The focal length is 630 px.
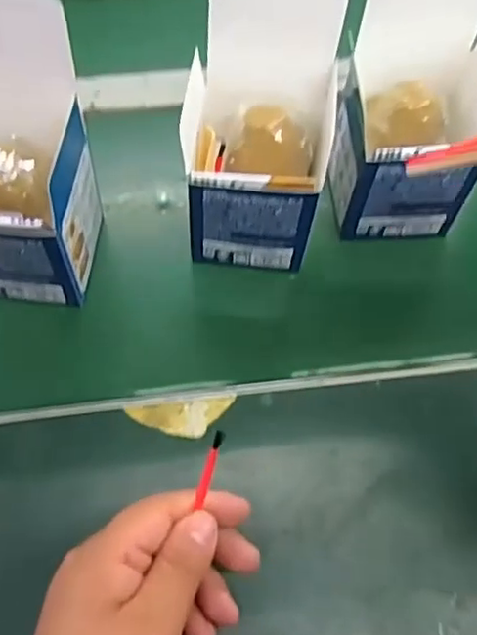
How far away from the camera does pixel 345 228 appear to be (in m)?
0.466

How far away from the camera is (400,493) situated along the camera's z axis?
0.386 meters

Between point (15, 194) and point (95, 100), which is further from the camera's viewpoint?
point (95, 100)

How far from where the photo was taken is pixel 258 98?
408 millimetres

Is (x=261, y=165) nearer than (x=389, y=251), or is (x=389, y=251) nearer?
(x=261, y=165)

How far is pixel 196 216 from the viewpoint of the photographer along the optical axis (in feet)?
1.350

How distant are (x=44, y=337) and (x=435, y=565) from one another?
13.40 inches

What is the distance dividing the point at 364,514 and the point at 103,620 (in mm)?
172

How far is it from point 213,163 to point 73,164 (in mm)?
90

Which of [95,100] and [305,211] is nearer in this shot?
[305,211]

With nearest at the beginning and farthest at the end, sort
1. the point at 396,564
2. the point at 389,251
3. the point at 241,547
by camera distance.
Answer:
the point at 241,547, the point at 396,564, the point at 389,251

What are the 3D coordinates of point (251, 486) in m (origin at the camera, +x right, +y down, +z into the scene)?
(0.007, 0.102, 0.389)

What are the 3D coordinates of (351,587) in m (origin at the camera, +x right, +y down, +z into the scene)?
(0.063, 0.151, 0.367)

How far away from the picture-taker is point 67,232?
0.378 metres

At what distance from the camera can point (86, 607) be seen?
27.4cm

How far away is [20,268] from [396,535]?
27.8 centimetres

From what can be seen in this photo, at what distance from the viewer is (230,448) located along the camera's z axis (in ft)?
1.305

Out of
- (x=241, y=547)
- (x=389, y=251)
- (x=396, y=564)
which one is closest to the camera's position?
(x=241, y=547)

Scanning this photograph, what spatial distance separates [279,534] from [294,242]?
18.5 centimetres

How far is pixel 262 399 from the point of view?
1.343 ft

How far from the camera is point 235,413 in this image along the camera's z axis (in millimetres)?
406

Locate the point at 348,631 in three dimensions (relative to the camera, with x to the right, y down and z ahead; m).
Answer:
(0.059, 0.171, 0.358)

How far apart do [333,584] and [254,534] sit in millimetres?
51
